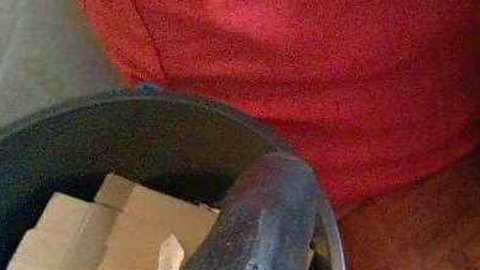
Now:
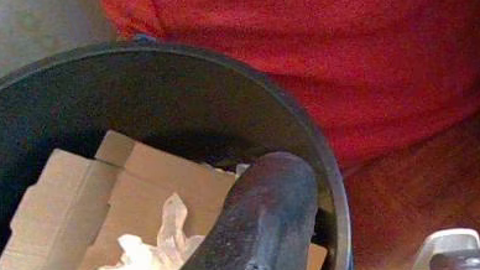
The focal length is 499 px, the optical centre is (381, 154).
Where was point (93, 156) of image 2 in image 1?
[92, 199]
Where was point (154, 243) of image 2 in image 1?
out of view
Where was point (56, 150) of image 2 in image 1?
[55, 194]
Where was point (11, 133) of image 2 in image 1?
[12, 178]
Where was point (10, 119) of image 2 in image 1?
[12, 165]
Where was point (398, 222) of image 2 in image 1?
[394, 261]
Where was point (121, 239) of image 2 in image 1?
out of view
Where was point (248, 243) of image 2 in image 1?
on the gripper
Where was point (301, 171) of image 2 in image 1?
on the gripper
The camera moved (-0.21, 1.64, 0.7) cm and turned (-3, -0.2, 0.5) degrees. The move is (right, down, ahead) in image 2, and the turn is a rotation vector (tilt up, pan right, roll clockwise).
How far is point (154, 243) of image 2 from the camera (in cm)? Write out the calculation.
Match in image 1: out of view, so can't triangulate
Depth ≈ 44.0 cm
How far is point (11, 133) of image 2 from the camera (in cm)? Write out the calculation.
Match in image 1: (12, 178)
Lens distortion: small
Corrected for the turn = (12, 178) rotated by (3, 0.2, -0.5) degrees = (15, 155)
Disparity in y = 155 − 133 = 22 px
Pixels from centre = 155 − 154 = 1 px
Depth = (focal length × move down − pixels from centre × move ahead) ÷ disparity = (499 × 1.64 − 1 × 0.7) ÷ 22 = (818.36 − 0.7) ÷ 22 = 817.66 ÷ 22 = 37.2 cm
